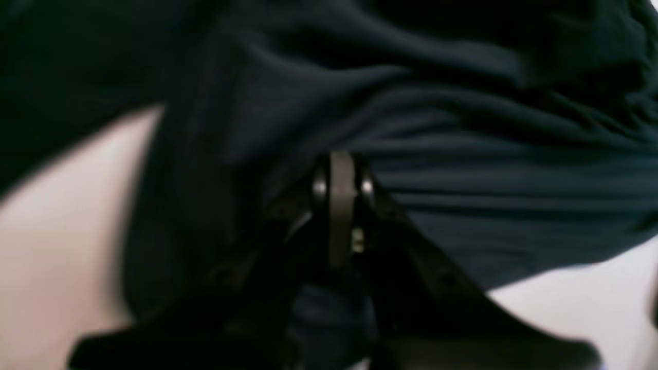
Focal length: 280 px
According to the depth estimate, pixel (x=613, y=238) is 7 in from the camera.
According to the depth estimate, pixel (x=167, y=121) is 5 in from the camera.
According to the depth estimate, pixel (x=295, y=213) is 3 in from the camera.
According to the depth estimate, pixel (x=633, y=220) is 7 in from the camera.
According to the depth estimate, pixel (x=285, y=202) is 3 in from the camera.
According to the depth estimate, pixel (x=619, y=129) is 6 in from the camera.
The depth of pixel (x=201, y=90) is 5 in.
